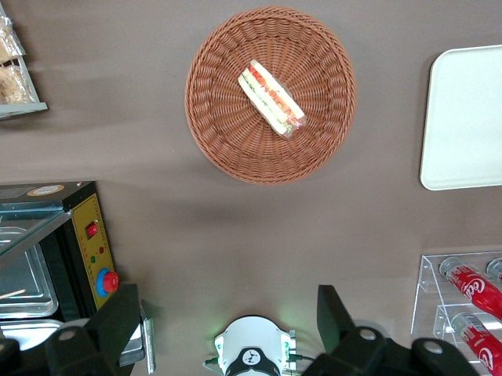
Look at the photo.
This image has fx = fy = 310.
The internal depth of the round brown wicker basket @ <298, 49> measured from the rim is 4.7 cm.
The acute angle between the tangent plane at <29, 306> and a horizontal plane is 30°.
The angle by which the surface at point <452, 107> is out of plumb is 90°.
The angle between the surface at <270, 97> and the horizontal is 41°.
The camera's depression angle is 71°.
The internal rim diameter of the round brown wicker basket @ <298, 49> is 27.2 cm.
